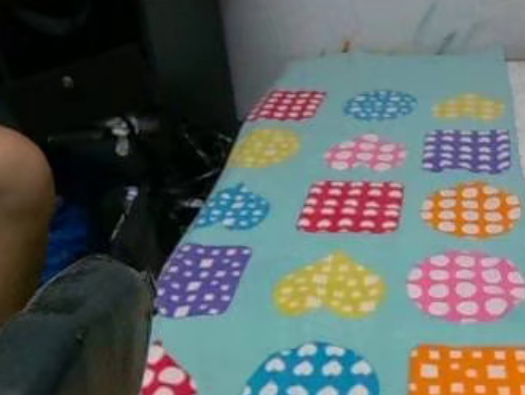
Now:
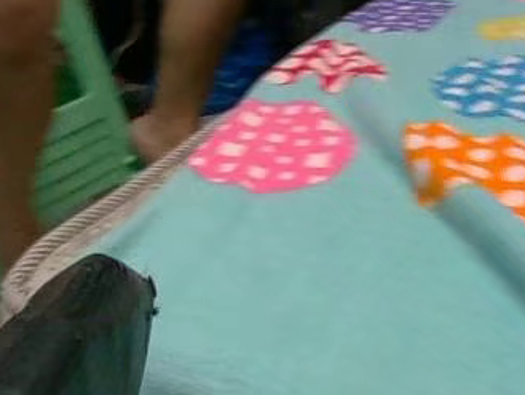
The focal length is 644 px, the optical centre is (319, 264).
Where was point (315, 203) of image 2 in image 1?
out of view
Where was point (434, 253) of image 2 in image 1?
out of view
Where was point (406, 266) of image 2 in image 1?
out of view
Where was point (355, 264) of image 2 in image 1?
out of view
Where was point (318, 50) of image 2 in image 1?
hidden
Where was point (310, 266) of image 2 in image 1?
out of view
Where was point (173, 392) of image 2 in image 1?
out of view
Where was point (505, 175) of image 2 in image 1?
out of view
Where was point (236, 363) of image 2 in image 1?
out of view
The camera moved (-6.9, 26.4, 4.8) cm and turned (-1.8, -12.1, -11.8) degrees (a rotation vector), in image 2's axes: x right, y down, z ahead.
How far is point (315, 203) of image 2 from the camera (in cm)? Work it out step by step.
Same point in image 1: out of view, so can't triangulate
Estimated depth ≈ 40.3 cm
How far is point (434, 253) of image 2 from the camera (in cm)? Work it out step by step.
Same point in image 1: out of view, so can't triangulate
Estimated depth ≈ 35.2 cm
